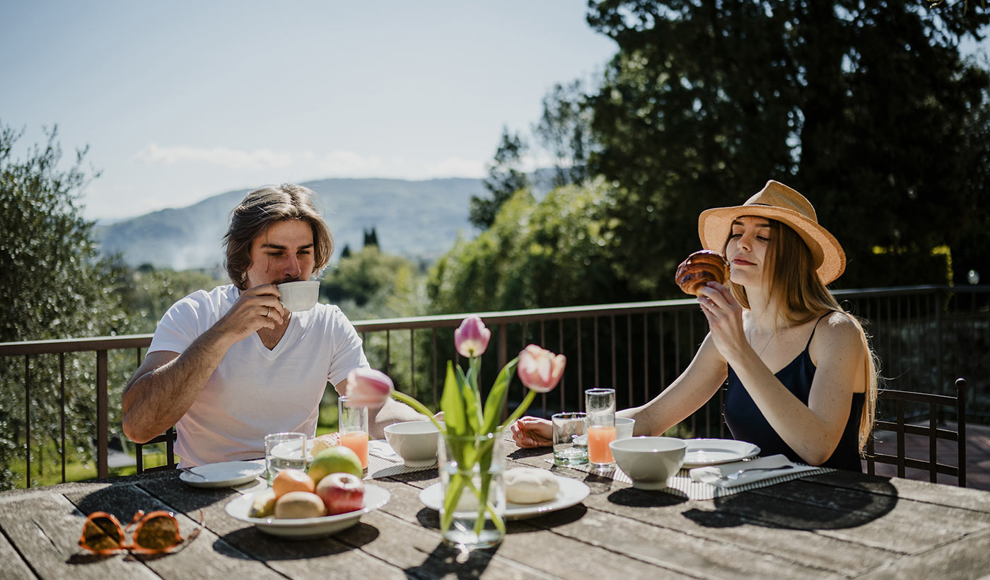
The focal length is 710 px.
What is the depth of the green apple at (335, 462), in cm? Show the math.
Endpoints: (308, 467), (361, 462)
Actual size ≈ 9.4 cm
Size in pixels = sqrt((361 - 308)^2 + (467 - 462)^2) = 53 px
Depth = focal length * actual size / size in pixels = 710 * 9.4 / 53 = 125.9 cm
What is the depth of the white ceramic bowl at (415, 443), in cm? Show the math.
Endpoints: (384, 431), (440, 431)
Actual size ≈ 12.4 cm
Size in pixels = 440 - 384 = 56 px
Depth = focal length * actual size / size in pixels = 710 * 12.4 / 56 = 157.2 cm
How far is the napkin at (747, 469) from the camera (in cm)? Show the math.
Endpoints: (689, 474), (819, 467)
Actual size ≈ 25.8 cm
Size in pixels = sqrt((819 - 689)^2 + (474 - 467)^2) = 130 px
Depth = focal length * actual size / size in pixels = 710 * 25.8 / 130 = 140.9 cm
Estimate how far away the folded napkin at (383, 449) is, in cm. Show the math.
Endpoints: (368, 449), (403, 458)
Actual size ≈ 8.7 cm
Size in pixels = sqrt((403 - 368)^2 + (458 - 449)^2) = 36 px
Depth = focal length * actual size / size in pixels = 710 * 8.7 / 36 = 171.6 cm
